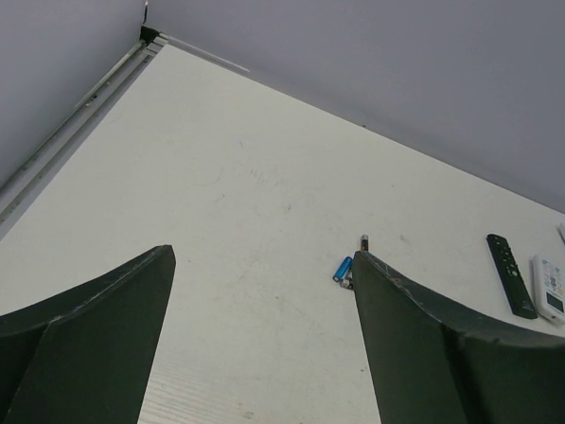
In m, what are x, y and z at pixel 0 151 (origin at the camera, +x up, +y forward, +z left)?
(0.069, 0.415, 0.324)

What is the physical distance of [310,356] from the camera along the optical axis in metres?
0.41

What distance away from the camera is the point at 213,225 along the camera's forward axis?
1.531 feet

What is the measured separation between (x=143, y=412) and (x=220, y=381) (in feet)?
0.24

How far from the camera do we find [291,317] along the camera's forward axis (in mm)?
428

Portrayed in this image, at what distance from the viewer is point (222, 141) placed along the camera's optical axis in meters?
0.57

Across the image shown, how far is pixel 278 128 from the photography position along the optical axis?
0.64m

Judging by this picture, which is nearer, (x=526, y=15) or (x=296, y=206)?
(x=296, y=206)

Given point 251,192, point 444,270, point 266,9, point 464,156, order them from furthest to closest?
point 464,156 > point 266,9 > point 444,270 > point 251,192

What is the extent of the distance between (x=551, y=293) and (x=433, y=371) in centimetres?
66.5

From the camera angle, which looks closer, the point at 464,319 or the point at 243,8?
the point at 464,319

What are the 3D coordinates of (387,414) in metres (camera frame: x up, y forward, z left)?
(-0.057, 0.105, -0.030)

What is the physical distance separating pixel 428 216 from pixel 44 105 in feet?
1.98

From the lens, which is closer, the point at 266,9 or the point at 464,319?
the point at 464,319

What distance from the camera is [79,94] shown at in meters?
0.55

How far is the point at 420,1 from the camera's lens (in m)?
0.60

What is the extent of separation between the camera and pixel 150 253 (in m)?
0.13

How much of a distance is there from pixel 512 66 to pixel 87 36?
2.260ft

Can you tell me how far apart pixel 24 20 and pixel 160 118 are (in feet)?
0.66

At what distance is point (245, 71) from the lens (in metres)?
0.74

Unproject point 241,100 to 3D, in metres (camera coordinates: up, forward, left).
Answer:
(0.196, 0.655, 0.072)

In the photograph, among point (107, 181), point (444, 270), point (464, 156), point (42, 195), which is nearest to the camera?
point (42, 195)

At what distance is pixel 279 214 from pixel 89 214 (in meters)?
0.24
